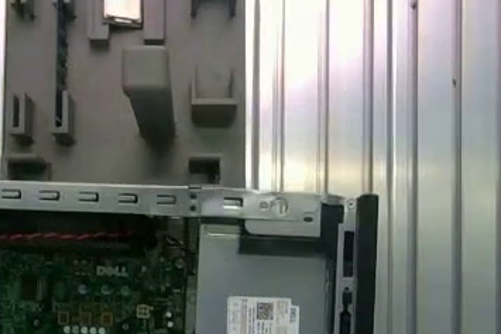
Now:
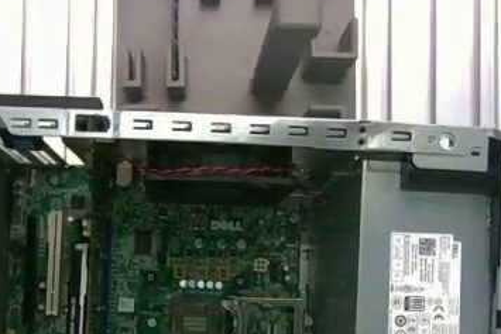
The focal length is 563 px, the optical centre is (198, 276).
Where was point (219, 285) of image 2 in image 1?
[102, 331]
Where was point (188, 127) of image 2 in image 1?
[17, 195]
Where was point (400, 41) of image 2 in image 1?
[292, 83]
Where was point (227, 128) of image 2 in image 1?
[56, 196]
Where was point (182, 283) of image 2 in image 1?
[66, 330]
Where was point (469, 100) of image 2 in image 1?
[361, 145]
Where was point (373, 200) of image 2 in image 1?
[210, 265]
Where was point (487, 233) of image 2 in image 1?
[325, 297]
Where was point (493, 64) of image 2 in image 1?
[386, 105]
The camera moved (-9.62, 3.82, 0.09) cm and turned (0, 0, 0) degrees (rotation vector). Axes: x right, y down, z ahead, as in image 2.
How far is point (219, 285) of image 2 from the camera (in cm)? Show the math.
Match in image 1: (102, 331)
Lens distortion: small
Corrected for the turn = (102, 331) rotated by (0, 0, 0) degrees = (102, 331)
Disparity in x = 102 - 219 = -117 px
Pixels from centre = 102 - 198 = -96 px
Depth = (focal length · move right - pixels from centre · move ahead) / disparity = (563 · (-9.62) - (-96) · 0.09) / (-117) = (-5416.06 - (-8.64)) / (-117) = -5407.42 / (-117) = 46.2 cm
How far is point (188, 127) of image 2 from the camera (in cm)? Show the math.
Match in image 1: (17, 195)
Lens distortion: small
Corrected for the turn = (17, 195) rotated by (0, 0, 0) degrees = (17, 195)
Disparity in x = 17 - 188 = -171 px
Pixels from centre = 17 - 198 = -181 px
Depth = (focal length · move right - pixels from centre · move ahead) / disparity = (563 · (-9.62) - (-181) · 0.09) / (-171) = (-5416.06 - (-16.29)) / (-171) = -5399.77 / (-171) = 31.6 cm
